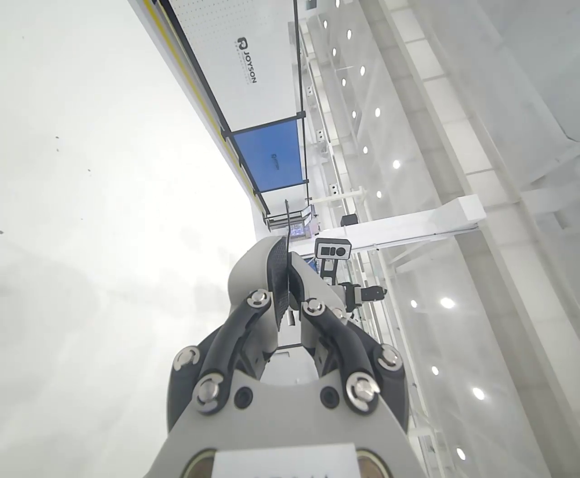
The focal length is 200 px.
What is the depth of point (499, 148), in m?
2.743
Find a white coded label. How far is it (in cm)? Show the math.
Location: (321, 460)
Edges: (214, 460), (356, 460)
Apparent size = 356 - 214 = 142 px
Physical size ~ 3.2 cm
Distance from the camera = focal length * physical size / apparent size = 200 * 3.2 / 142 = 4.5 cm
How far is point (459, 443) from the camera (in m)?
3.514
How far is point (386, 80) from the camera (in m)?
4.129
